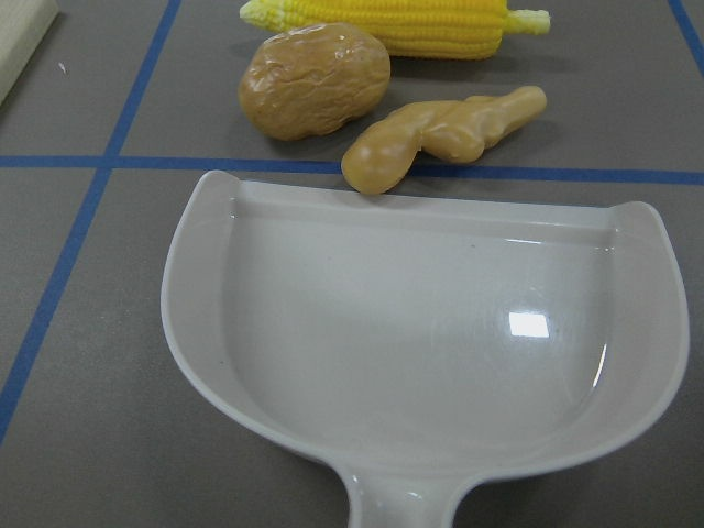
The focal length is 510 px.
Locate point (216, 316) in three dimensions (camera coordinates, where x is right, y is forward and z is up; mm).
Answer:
(-69, 259, -25)

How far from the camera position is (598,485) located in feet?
0.70

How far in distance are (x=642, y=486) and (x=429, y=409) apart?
93mm

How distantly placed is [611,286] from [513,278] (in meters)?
0.05

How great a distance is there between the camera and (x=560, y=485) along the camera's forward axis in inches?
8.47

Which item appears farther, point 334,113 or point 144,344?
point 334,113

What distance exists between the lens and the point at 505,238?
27.8 cm

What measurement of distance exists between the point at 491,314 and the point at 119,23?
362 mm

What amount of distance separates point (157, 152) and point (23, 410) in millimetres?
168

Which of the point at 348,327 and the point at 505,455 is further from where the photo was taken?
the point at 348,327

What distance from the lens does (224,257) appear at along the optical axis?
0.28 meters

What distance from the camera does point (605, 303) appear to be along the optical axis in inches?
10.12

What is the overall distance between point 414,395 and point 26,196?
0.850 ft

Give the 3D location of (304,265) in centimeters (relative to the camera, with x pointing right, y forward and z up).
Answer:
(-2.6, 27.6, 0.1)

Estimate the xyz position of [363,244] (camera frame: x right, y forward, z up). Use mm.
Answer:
(6, 281, 12)

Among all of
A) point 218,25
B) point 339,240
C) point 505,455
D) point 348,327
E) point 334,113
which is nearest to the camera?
point 505,455

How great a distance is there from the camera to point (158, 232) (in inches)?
11.51

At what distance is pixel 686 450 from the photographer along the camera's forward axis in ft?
0.72

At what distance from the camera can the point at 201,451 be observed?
0.23m

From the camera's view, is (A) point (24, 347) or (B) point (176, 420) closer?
(B) point (176, 420)

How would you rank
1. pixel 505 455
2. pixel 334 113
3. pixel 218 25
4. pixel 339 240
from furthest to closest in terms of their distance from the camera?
pixel 218 25, pixel 334 113, pixel 339 240, pixel 505 455

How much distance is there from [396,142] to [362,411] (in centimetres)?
14.6

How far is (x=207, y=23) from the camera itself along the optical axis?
398 millimetres
